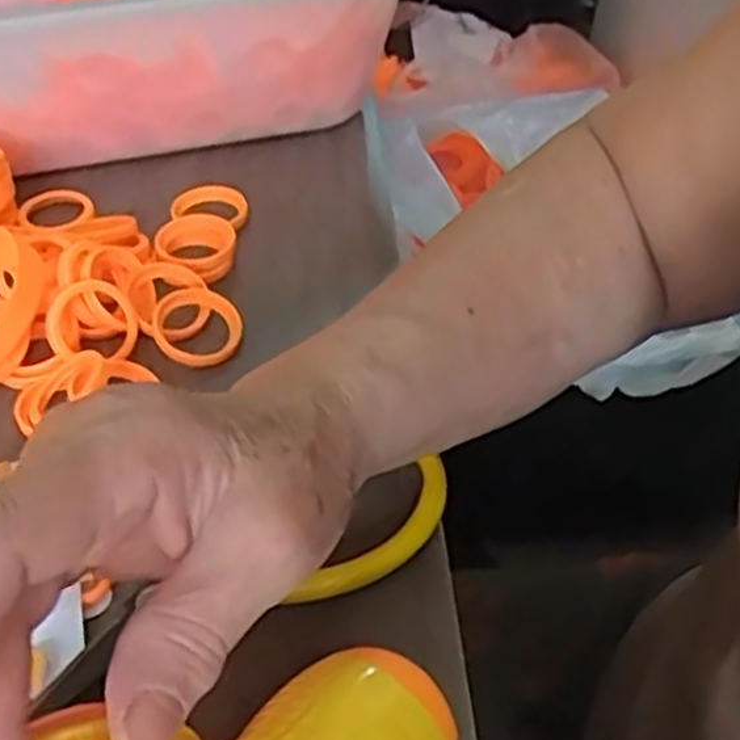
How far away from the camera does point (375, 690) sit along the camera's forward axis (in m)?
0.237

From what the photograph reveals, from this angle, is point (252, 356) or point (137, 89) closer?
point (252, 356)

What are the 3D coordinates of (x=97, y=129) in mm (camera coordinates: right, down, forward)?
(-131, -114, 461)

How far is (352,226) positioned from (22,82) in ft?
0.514

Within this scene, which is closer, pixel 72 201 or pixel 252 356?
pixel 252 356

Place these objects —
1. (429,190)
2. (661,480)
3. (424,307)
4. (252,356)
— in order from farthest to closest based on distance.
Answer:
(661,480), (429,190), (252,356), (424,307)

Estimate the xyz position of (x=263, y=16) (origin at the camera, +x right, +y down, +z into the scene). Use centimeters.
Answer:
(-4.7, -15.1, 42.6)

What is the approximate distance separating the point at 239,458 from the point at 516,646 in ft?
0.868

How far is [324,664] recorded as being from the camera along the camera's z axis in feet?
0.806

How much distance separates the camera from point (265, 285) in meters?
0.406

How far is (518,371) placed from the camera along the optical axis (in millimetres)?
307

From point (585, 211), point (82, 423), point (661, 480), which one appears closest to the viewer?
point (82, 423)

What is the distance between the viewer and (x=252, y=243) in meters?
0.430

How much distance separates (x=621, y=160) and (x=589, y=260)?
3.9 cm

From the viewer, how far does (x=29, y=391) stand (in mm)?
352

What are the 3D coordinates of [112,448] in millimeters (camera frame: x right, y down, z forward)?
(-51, 16, 183)

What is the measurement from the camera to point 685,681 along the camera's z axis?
0.297 metres

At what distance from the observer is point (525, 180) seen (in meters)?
0.336

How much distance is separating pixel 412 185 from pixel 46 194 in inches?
8.98

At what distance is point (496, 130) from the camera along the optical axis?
2.000 feet

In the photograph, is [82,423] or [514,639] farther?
[514,639]

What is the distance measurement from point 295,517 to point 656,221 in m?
0.188

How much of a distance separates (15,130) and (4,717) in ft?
1.113
